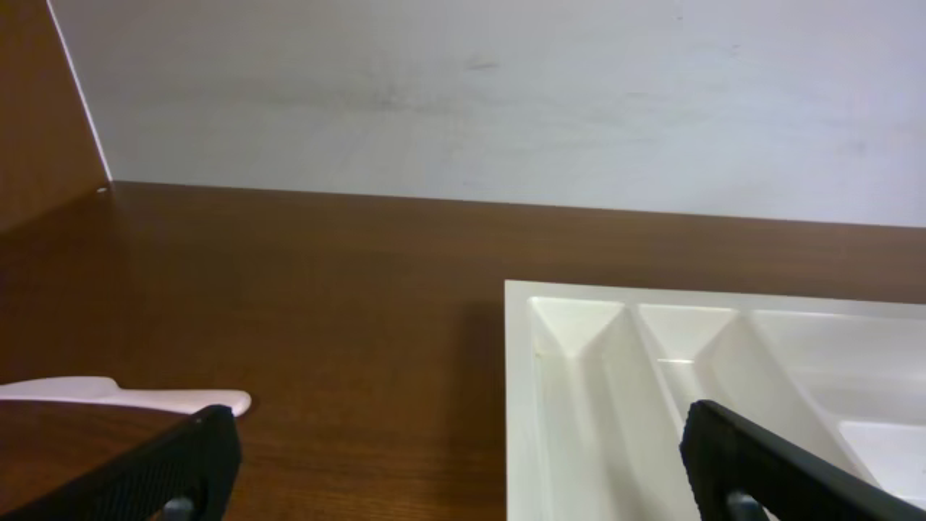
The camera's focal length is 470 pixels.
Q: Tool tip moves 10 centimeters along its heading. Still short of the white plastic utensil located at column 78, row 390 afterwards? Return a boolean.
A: true
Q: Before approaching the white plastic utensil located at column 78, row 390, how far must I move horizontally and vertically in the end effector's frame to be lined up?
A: left 10.5 inches, down 5.8 inches
